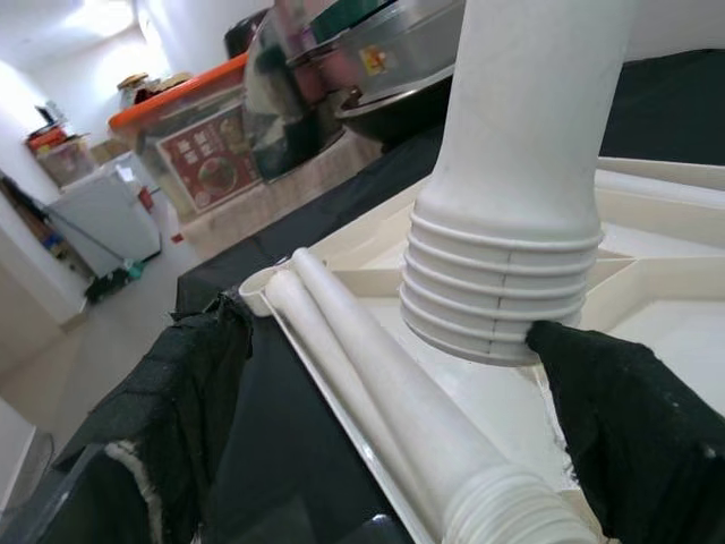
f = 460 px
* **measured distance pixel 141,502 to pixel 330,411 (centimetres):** 29
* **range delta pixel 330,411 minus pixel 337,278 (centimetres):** -10
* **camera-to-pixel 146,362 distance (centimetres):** 7
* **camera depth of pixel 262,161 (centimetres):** 112
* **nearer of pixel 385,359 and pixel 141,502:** pixel 141,502
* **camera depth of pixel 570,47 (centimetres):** 10
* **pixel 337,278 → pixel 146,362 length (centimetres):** 38
